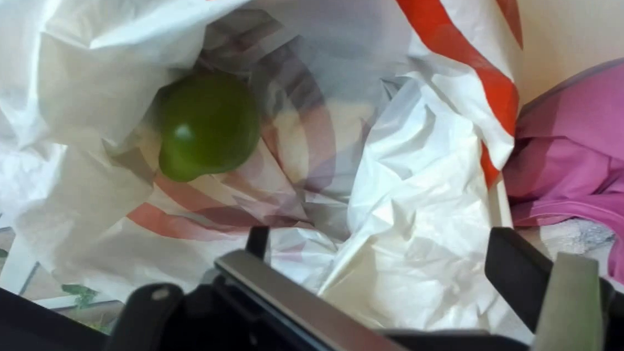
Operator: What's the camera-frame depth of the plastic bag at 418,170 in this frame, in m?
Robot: Roughly 0.271 m.
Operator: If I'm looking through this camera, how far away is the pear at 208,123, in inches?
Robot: 9.8 in.
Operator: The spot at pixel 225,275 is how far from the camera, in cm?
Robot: 11.2 cm.
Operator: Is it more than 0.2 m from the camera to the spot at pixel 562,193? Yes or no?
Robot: yes
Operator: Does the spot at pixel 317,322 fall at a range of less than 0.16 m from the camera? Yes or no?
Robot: yes
